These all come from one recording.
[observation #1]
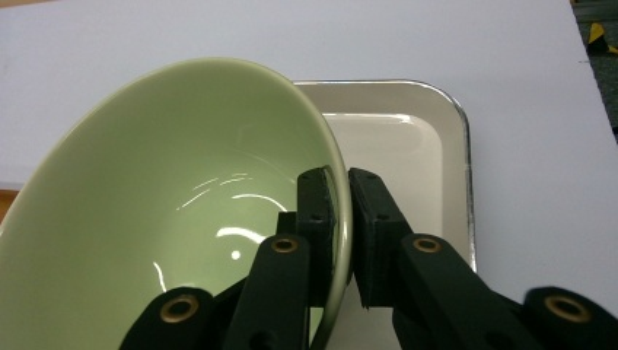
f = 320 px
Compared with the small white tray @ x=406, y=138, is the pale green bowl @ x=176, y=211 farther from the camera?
nope
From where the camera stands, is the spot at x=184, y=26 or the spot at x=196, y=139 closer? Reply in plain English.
The spot at x=196, y=139, I think.
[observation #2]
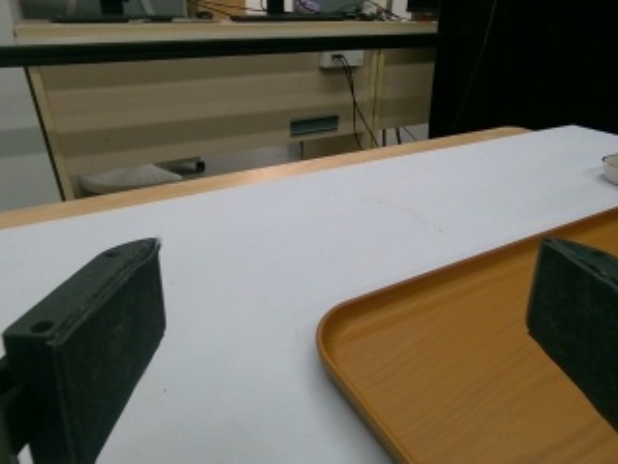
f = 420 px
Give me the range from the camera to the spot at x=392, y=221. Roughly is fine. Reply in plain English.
Depth: 14 inches.
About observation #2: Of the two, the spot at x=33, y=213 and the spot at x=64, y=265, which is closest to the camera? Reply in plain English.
I'd say the spot at x=64, y=265.
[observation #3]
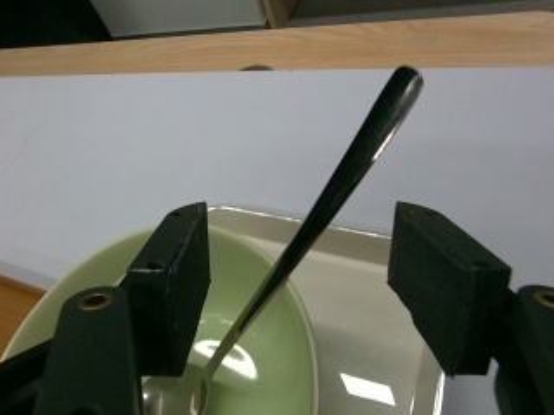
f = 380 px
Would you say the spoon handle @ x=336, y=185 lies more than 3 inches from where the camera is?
yep
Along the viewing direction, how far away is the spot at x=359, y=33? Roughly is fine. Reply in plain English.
Around 13 inches.
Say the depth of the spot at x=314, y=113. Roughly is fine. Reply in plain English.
11 inches or so.
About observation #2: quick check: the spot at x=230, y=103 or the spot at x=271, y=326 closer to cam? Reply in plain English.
The closer one is the spot at x=271, y=326.
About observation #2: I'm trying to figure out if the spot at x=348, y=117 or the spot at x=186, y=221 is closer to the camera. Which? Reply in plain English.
The closer one is the spot at x=186, y=221.
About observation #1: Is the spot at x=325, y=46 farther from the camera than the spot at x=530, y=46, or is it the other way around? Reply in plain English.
It's the spot at x=325, y=46.
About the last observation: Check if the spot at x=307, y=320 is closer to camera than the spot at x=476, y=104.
yep
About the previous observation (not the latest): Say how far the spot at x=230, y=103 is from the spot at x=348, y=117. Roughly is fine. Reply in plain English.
I'd say 19 inches.
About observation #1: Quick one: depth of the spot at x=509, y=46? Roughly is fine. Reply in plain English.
Roughly 7 inches from the viewpoint.
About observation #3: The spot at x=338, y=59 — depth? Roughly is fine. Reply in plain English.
Estimated at 13 inches.
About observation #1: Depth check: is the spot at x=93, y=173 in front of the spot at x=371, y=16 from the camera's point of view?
yep
